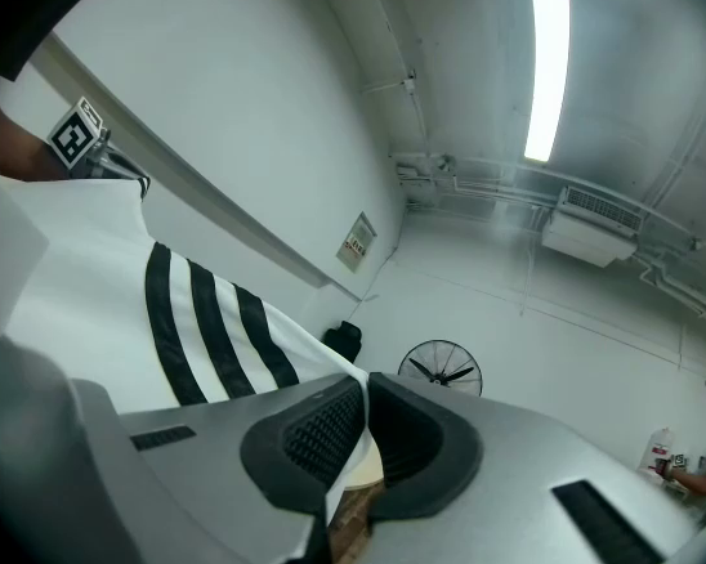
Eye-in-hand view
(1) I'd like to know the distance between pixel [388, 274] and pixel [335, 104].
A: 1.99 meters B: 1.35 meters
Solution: A
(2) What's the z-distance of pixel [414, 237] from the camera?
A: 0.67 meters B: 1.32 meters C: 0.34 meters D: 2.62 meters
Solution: D
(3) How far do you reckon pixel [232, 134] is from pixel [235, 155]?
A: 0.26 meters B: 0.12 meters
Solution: B
